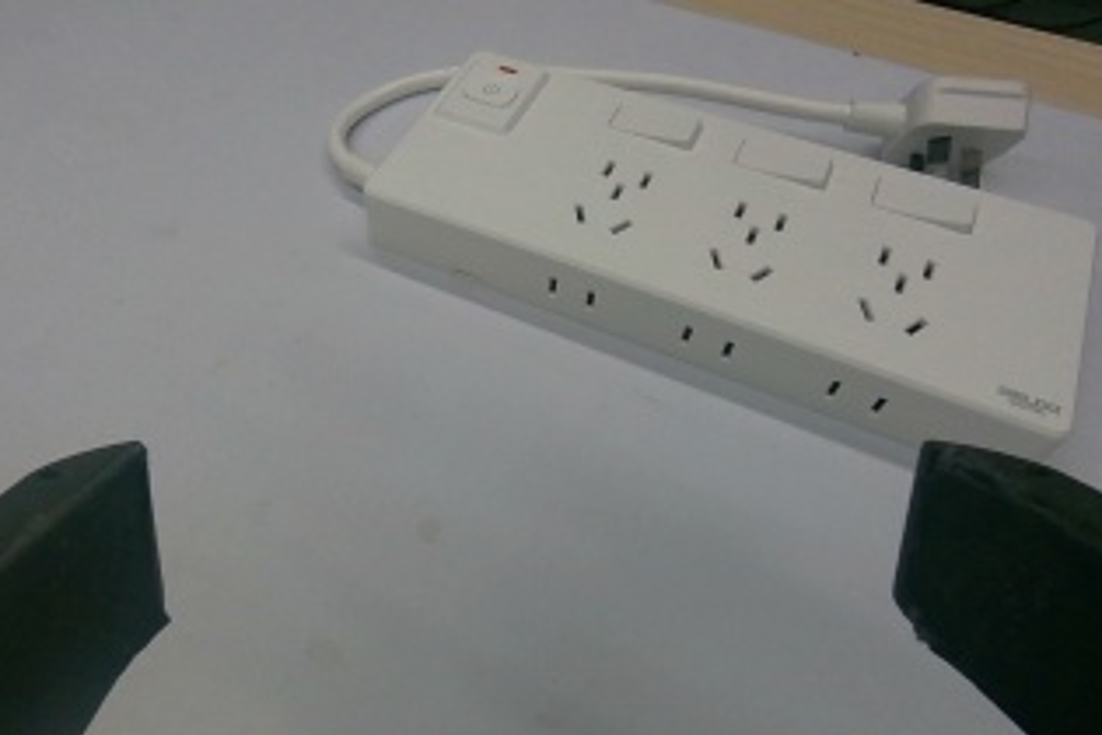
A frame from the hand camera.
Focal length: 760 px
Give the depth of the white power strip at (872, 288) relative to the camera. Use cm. About 21.9 centimeters.
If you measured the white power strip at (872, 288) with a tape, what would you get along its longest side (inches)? Somewhere around 8.3 inches.
